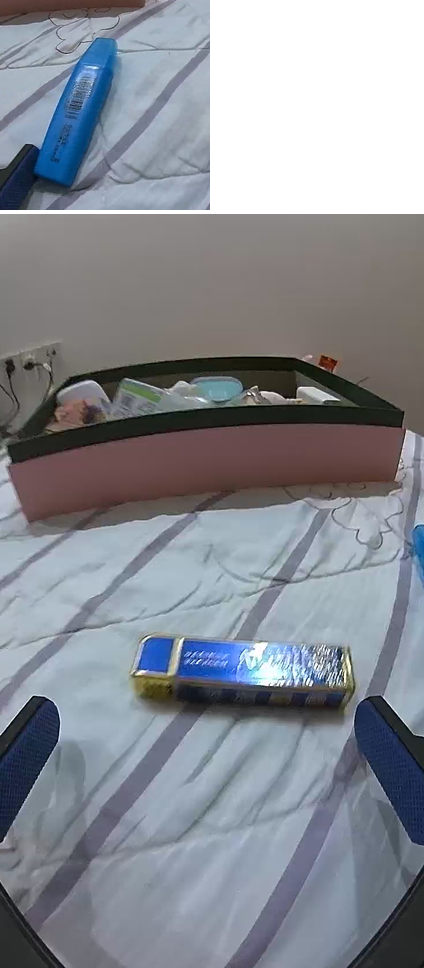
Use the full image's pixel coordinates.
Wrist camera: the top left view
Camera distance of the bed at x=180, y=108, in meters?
0.126 m.
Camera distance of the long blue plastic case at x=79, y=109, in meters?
0.112 m.
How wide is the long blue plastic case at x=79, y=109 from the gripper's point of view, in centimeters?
2.4 cm.
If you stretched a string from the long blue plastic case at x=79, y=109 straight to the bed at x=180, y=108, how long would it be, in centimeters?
5.8 cm.
